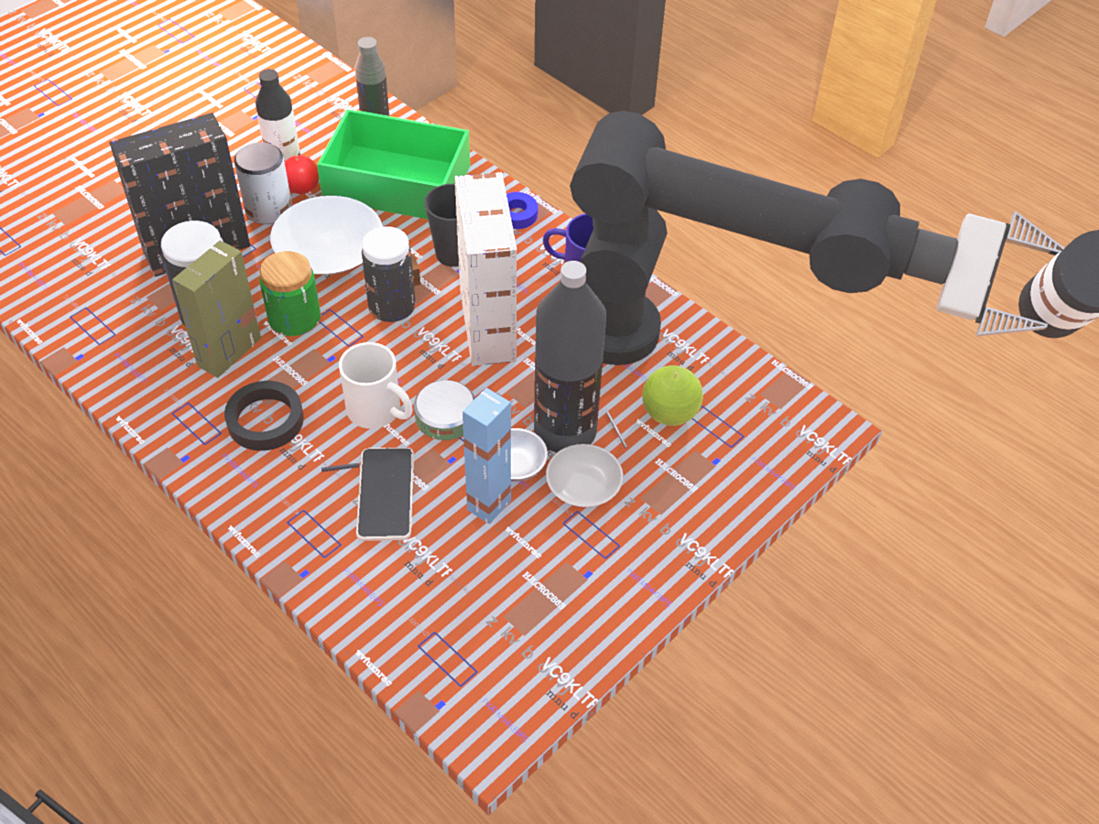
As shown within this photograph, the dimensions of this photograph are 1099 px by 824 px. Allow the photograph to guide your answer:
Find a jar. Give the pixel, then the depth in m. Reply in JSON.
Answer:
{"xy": [388, 274], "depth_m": 1.824}

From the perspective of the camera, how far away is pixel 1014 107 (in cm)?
366.1

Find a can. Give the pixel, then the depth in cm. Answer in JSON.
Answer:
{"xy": [262, 182], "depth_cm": 196.1}

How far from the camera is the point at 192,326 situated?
176.7 centimetres

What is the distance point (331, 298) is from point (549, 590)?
596 millimetres

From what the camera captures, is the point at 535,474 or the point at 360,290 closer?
the point at 535,474

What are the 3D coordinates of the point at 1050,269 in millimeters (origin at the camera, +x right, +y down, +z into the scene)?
(581, -165, 1501)

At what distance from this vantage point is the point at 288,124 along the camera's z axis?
2.06 meters

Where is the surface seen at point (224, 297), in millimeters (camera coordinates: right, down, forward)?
(-442, -157, 1760)

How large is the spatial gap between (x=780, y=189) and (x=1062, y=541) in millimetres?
1491

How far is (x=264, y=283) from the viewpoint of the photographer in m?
1.82

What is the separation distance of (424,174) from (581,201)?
53.0cm

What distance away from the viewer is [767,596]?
264.9 centimetres

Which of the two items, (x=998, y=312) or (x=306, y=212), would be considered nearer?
(x=998, y=312)

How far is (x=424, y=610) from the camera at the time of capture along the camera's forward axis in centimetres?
160.9

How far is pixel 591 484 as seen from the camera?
172.9 cm

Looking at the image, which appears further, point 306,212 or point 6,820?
point 306,212

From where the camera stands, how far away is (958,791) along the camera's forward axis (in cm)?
239.8

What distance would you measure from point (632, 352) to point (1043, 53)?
258.2 centimetres
